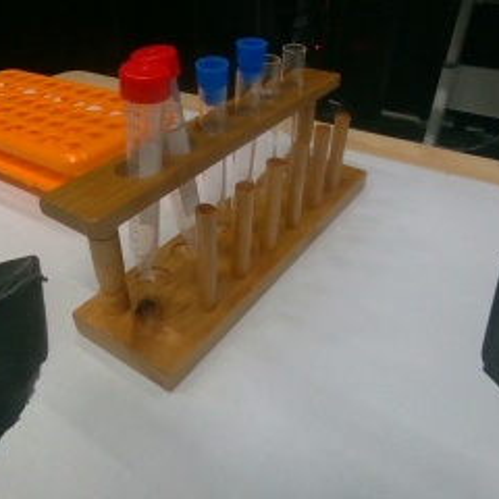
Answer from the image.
On a centred gripper, which side is a bumper pad against the red cap at x=146, y=77 least needed, right or left?
Answer:
right
If you cut the photo in half but wanted to keep the part of the wooden rack at x=159, y=321, which half would you keep, left or right?
Answer:
left
